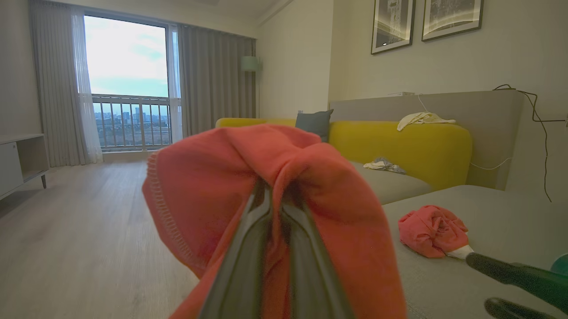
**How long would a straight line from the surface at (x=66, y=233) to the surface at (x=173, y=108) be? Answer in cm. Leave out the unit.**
255

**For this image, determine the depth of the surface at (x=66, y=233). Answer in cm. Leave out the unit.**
120

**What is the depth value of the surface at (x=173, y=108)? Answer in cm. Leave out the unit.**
341

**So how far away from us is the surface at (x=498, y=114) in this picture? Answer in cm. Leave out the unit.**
121

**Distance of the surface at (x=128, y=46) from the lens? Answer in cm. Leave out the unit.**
302

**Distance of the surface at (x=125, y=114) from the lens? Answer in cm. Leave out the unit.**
314

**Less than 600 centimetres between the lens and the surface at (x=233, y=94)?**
yes

